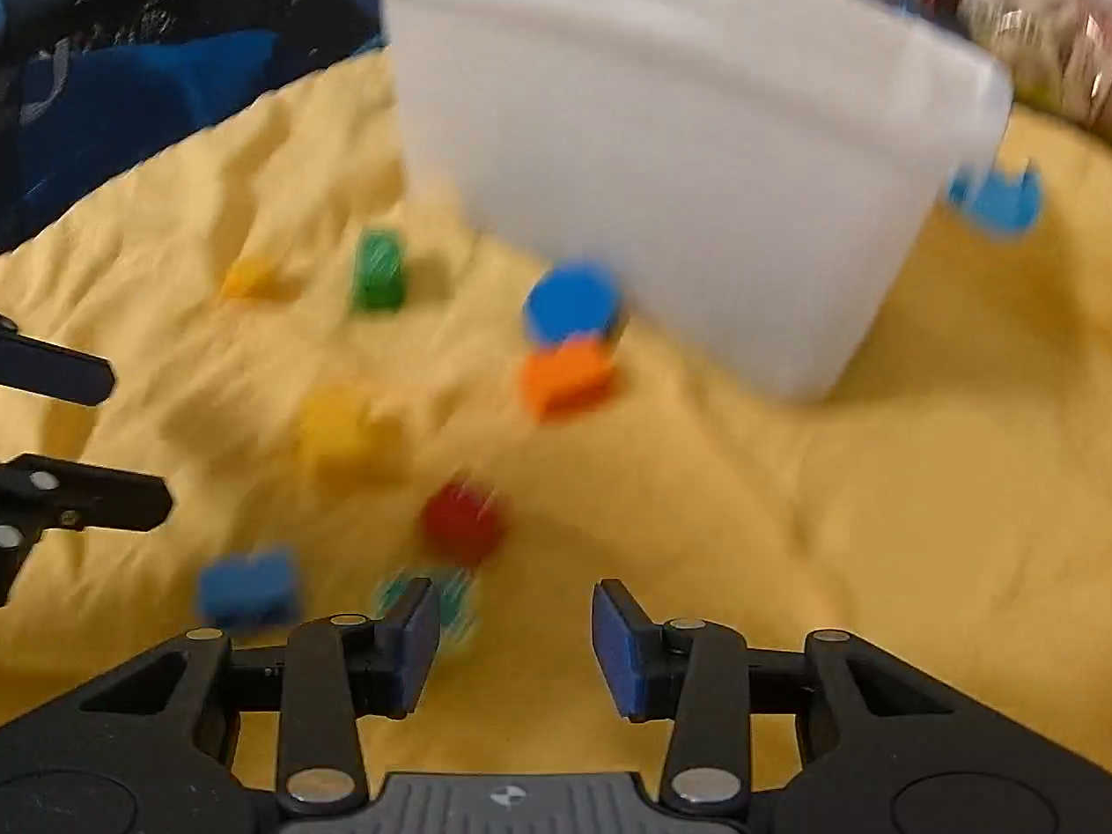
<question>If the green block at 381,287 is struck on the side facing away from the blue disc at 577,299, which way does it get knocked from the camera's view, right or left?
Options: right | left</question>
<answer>right</answer>
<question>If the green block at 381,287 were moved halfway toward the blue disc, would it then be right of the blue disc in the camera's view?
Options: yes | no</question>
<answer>no</answer>
